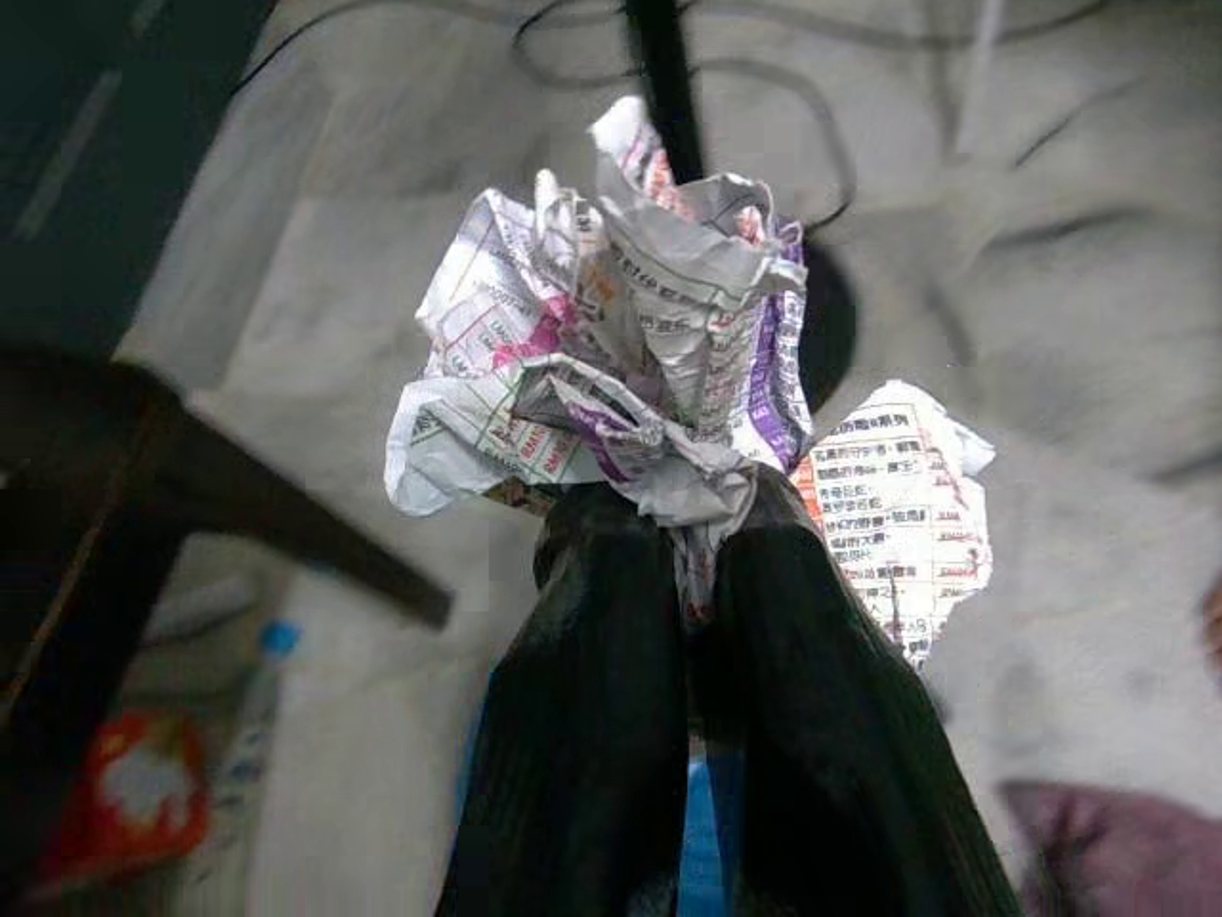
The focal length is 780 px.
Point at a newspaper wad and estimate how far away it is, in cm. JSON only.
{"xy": [892, 497], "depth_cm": 10.2}
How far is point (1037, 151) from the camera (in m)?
0.838
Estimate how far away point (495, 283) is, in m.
0.093
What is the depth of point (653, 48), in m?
0.510
